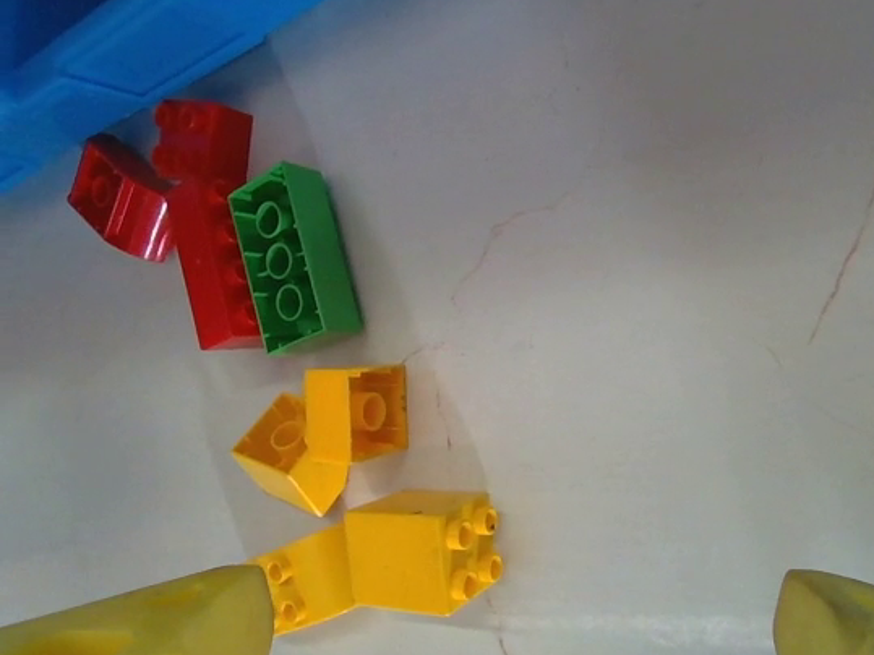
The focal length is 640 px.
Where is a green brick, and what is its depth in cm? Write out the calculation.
Position in the image: (297, 266)
Edges: (271, 169), (317, 346)
Apparent size = sqrt((317 - 271)^2 + (346 - 169)^2) = 183 px
Actual size: about 6.6 cm
Distance from the camera = focal length * actual size / apparent size = 640 * 6.6 / 183 = 23.1 cm
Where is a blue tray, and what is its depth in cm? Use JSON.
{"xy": [91, 55], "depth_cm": 22.3}
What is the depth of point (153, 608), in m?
0.08
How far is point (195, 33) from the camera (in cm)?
21.8
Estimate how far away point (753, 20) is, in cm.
17.1
